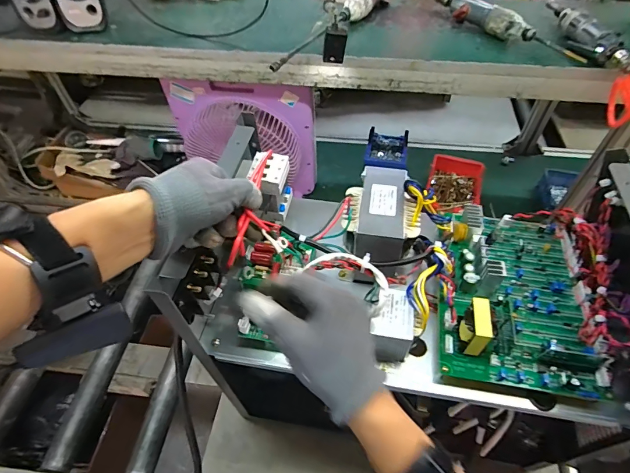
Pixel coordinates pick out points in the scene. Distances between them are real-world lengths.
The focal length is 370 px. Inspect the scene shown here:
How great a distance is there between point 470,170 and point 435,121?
0.342 metres

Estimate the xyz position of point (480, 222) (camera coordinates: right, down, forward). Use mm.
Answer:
(218, -18, 488)

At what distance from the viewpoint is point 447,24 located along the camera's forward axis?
2.496ft

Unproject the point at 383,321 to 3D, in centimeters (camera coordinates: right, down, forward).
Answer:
(7.5, 9.2, 39.5)

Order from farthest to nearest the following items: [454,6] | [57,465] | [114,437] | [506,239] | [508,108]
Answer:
[508,108] → [114,437] → [454,6] → [57,465] → [506,239]

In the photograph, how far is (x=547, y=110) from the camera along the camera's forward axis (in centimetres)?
102.4

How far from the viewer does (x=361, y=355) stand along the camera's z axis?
0.905ft

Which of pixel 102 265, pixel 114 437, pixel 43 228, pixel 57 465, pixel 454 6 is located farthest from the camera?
pixel 114 437

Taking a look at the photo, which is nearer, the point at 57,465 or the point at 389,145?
the point at 57,465

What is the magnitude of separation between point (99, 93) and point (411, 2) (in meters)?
1.152

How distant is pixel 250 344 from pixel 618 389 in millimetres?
417

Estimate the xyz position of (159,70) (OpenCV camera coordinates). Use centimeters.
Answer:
(-29.9, -31.8, 74.9)

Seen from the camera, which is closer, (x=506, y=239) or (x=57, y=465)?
(x=506, y=239)

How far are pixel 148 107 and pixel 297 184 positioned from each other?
0.863 meters

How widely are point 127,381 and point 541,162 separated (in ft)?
4.253

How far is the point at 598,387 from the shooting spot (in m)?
0.377

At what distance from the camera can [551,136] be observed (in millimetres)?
1242

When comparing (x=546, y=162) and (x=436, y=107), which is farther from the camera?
(x=436, y=107)

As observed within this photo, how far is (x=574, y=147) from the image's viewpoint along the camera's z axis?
1.158 metres

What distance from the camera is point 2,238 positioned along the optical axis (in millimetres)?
231

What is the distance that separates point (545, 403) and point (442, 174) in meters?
0.762

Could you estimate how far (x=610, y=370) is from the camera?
0.370m

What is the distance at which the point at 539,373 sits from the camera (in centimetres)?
38.2
